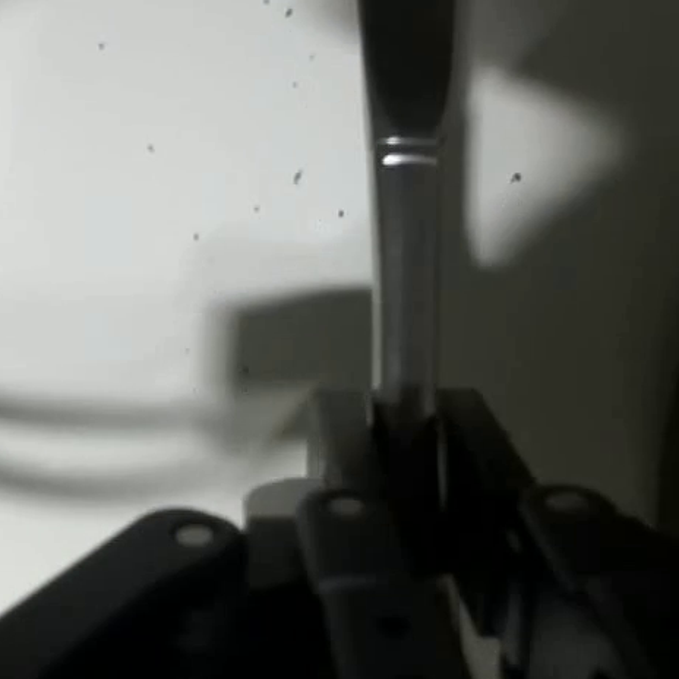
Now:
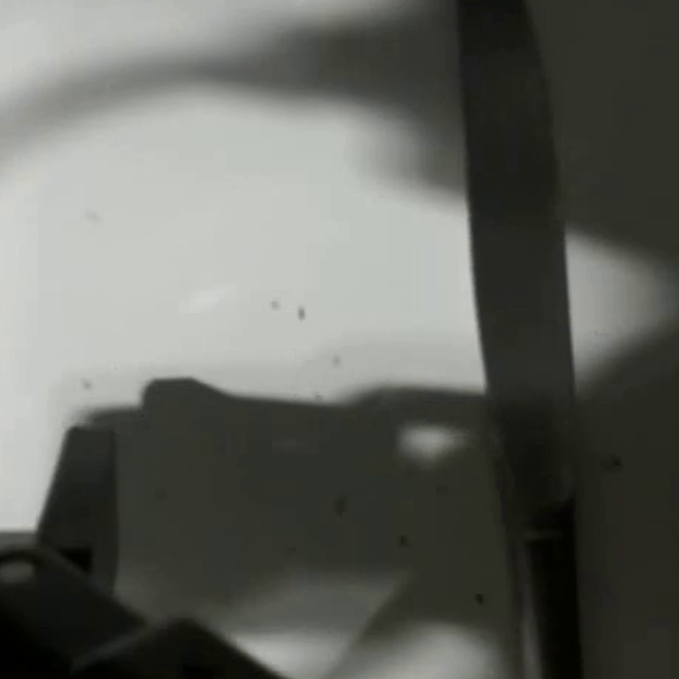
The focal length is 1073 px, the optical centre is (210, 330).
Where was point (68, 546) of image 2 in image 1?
on the gripper
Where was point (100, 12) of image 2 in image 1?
out of view
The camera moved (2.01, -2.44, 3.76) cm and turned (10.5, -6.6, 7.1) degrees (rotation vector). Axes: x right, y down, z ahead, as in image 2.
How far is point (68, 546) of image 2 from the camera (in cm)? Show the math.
Match in image 1: it moves with the camera, so can't triangulate
Depth by eye ≈ 12.4 cm
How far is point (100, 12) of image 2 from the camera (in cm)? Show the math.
Match in image 1: out of view, so can't triangulate
Depth by eye ≈ 19.0 cm
